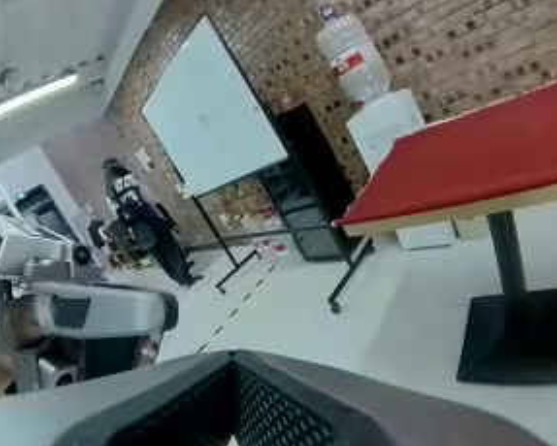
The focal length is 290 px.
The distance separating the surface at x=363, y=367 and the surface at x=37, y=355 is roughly 129 centimetres.
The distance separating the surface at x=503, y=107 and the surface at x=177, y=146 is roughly 205 centimetres.
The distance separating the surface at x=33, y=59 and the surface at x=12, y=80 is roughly 75 centimetres.
